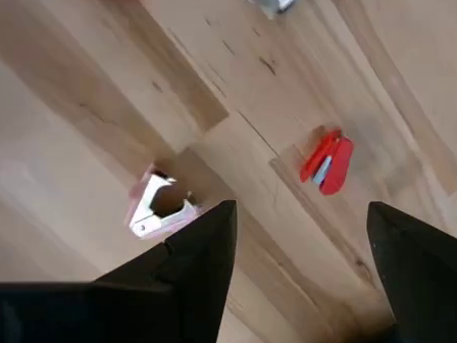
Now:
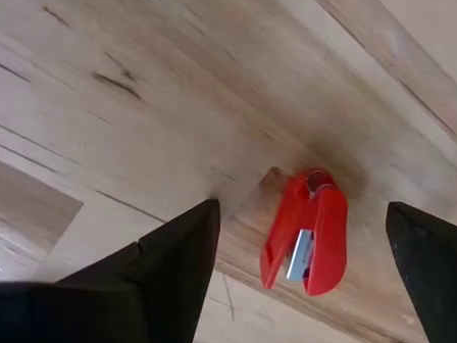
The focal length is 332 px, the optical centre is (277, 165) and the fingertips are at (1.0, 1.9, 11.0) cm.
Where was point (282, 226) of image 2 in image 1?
[317, 154]
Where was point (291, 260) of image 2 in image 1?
[316, 174]
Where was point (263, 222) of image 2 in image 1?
[307, 153]
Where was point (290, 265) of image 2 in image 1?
[315, 175]
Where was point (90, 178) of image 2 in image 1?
[238, 104]
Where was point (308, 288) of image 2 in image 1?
[322, 190]
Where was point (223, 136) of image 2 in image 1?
[305, 105]
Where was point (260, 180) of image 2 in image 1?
[313, 129]
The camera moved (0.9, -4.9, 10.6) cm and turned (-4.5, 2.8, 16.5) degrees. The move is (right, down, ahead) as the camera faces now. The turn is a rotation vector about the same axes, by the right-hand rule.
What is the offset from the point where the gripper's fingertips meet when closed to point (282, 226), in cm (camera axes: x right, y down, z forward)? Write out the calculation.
Same point in image 1: (317, 154)
Lens distortion: small
Corrected for the turn = (317, 154) rotated by (4.5, -2.8, -16.5) degrees = (293, 120)
Disparity in y = 120 − 226 = -106 px
Pixels from centre = 120 − 165 = -45 px
Depth = (focal length × move down − pixels from centre × move ahead) / disparity = (332 × (-4.9) − (-45) × 10.6) / (-106) = (-1626.8 − (-477)) / (-106) = -1149.8 / (-106) = 10.8 cm
Right of the camera = (x − centre x) × depth / focal length = (282 − 277) × 10.8 / 332 = 0.2 cm
Down from the camera = (y − centre y) × depth / focal length = (226 − 165) × 10.8 / 332 = 2.0 cm
Offset = (right, down, depth) − fingertips = (0.2, 2.0, 10.8) − (1.0, 1.9, 11.0) = (-0.8, 0.1, -0.2) cm
Between the fingers? yes
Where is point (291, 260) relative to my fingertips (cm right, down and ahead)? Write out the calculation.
Same point in image 1: (316, 174)
Lens distortion: small
Corrected for the turn = (316, 174) rotated by (4.5, -2.8, -16.5) degrees = (297, 139)
Disparity in y = 139 − 260 = -121 px
Pixels from centre = 139 − 165 = -26 px
Depth = (focal length × move down − pixels from centre × move ahead) / disparity = (332 × (-4.9) − (-26) × 10.6) / (-121) = (-1626.8 − (-275.6)) / (-121) = -1351.2 / (-121) = 11.2 cm
Right of the camera = (x − centre x) × depth / focal length = (291 − 277) × 11.2 / 332 = 0.5 cm
Down from the camera = (y − centre y) × depth / focal length = (260 − 165) × 11.2 / 332 = 3.2 cm
Offset = (right, down, depth) − fingertips = (0.5, 3.2, 11.2) − (1.0, 1.9, 11.0) = (-0.5, 1.3, 0.2) cm
Between the fingers? maybe
